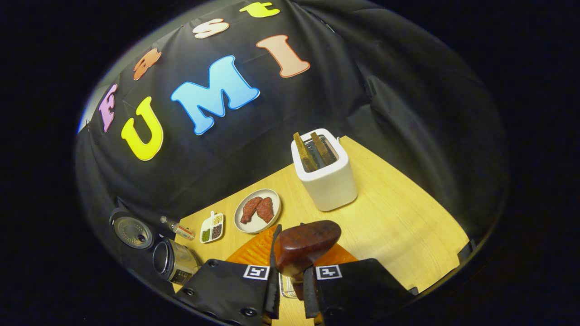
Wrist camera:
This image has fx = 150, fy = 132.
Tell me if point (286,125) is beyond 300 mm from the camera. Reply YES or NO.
YES
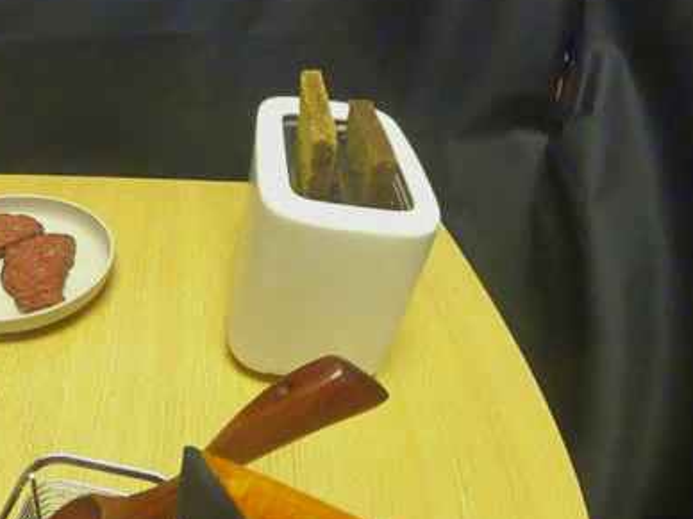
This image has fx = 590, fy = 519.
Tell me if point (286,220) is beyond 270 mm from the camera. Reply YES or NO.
YES
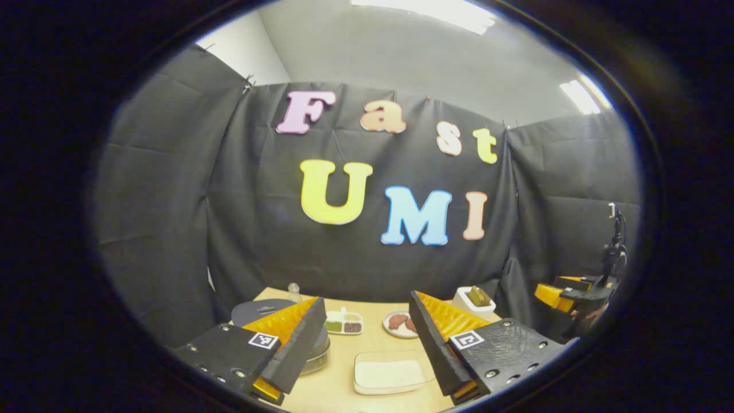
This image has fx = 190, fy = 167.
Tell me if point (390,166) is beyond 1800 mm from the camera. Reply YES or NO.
NO
